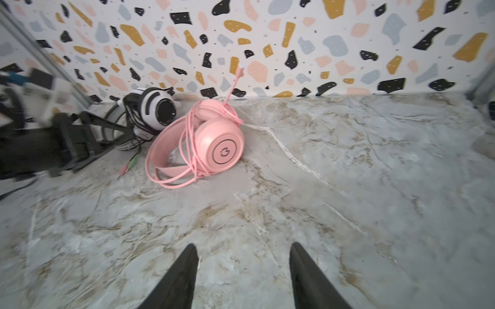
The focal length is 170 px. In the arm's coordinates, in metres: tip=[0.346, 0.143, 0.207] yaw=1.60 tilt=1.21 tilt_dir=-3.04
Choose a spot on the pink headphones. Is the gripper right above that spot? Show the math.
Pink headphones: pixel (214, 137)
Going straight down, the gripper lands at: (269, 291)
Offset right in the image ~ -0.067 m
Offset up in the image ~ 0.192 m
Image right, in the arm's axes = (cos(yaw), sin(yaw)) = (cos(1.60), sin(1.60)) = (-0.029, 1.000)
Image up, in the arm's axes = (-sin(yaw), cos(yaw)) = (-1.000, -0.029)
Move = offset right * image right + offset up * image up = -0.067 * (-0.029, 1.000) + 0.192 * (-1.000, -0.029) = (-0.190, -0.073) m
Goal = tip + move = (0.346, 0.143) + (-0.190, -0.073) = (0.156, 0.070) m
Distance to move = sqrt((-0.190)**2 + (-0.073)**2) = 0.204 m
Lined up (within 0.02 m)? 0.204 >= 0.02, so no
